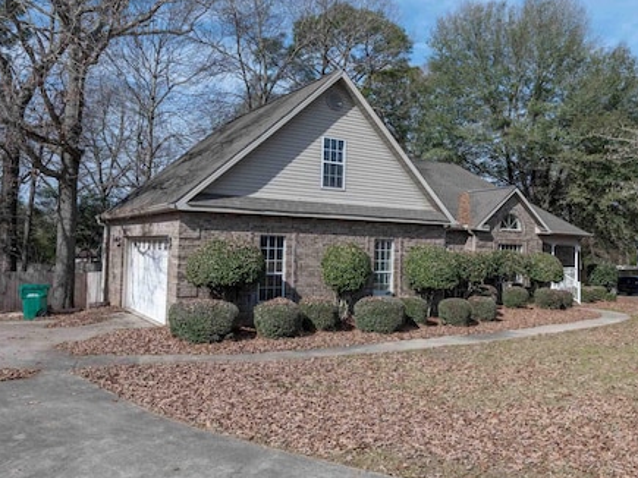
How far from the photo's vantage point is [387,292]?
58.9ft

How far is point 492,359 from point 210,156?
10205mm

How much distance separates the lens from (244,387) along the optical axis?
9263mm

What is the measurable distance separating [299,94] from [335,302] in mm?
6460

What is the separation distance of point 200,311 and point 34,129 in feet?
28.2

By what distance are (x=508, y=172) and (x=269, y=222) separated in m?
23.6

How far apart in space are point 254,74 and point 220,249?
2248 centimetres

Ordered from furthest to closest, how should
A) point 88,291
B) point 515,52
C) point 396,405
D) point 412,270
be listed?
point 515,52 > point 88,291 > point 412,270 > point 396,405

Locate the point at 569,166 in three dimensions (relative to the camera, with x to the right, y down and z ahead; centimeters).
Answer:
(1404, -406, 3049)

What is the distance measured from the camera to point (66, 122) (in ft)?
61.0

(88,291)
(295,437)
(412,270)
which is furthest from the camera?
(88,291)

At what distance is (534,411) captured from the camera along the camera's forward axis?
25.4 ft

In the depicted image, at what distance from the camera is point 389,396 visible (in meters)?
8.75

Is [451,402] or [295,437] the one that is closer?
[295,437]

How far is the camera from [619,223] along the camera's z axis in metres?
30.9

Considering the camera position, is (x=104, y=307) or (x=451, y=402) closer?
(x=451, y=402)

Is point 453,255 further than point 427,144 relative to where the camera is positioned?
No

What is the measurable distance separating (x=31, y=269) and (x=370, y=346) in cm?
1635

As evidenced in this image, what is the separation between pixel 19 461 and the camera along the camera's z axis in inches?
243

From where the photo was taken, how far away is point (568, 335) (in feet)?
50.4

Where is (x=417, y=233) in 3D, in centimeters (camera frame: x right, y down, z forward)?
(321, -17, 1824)

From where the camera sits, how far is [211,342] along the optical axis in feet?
43.1

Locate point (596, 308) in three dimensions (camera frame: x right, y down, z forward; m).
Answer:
(11.71, 2.95, 23.09)
